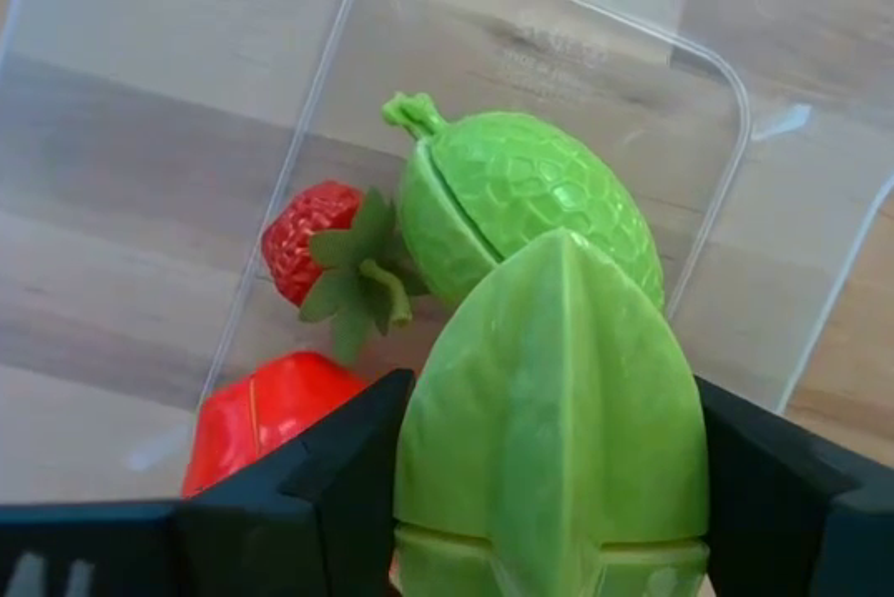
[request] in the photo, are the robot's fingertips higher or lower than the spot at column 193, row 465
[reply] higher
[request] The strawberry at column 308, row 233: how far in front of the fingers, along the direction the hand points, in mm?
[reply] 21 millimetres
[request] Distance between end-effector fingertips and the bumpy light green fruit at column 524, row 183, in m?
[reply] 0.042 metres
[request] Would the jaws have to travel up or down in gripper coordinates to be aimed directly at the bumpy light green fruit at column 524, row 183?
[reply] up
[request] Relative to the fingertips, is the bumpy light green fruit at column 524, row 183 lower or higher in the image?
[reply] higher
